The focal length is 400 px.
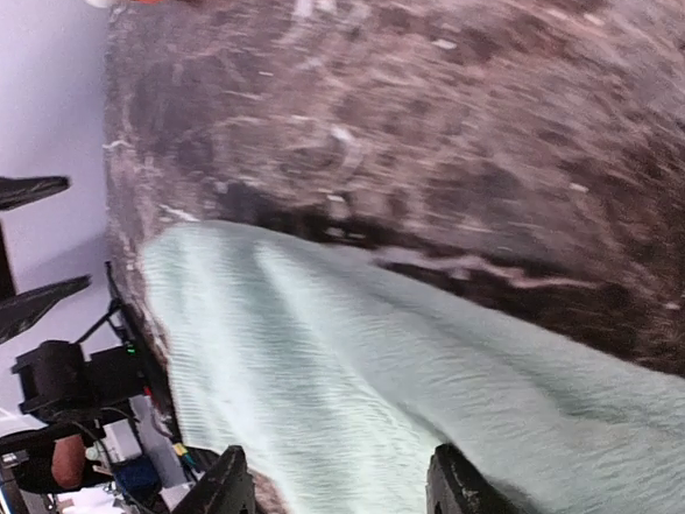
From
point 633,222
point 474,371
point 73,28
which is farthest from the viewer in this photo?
point 73,28

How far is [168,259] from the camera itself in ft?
0.62

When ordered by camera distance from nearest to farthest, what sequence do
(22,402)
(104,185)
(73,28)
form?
(22,402)
(73,28)
(104,185)

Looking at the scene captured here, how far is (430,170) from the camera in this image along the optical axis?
10.4 cm

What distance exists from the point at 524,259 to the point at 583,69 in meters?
0.05

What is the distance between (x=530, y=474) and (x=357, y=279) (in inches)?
2.92

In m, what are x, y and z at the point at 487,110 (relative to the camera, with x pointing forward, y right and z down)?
(0.088, 0.035, -0.036)

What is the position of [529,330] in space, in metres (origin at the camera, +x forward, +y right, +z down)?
(0.089, 0.045, 0.018)

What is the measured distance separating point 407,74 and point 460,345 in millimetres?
75

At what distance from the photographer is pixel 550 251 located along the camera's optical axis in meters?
0.08

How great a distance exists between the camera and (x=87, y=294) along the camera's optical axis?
557 mm

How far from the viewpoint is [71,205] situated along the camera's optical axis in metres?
0.48

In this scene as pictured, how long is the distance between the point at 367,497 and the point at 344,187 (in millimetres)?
111

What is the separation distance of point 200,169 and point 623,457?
8.84 inches

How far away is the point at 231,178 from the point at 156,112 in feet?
0.43

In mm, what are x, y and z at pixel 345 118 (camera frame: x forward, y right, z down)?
(124, 1, -45)

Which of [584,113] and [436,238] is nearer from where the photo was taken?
[584,113]

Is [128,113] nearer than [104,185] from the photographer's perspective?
Yes

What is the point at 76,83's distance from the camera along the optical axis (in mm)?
416

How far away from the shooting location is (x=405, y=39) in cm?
10.1

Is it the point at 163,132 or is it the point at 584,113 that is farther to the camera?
the point at 163,132

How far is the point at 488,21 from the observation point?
8.2 centimetres

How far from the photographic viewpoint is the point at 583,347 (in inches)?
3.13
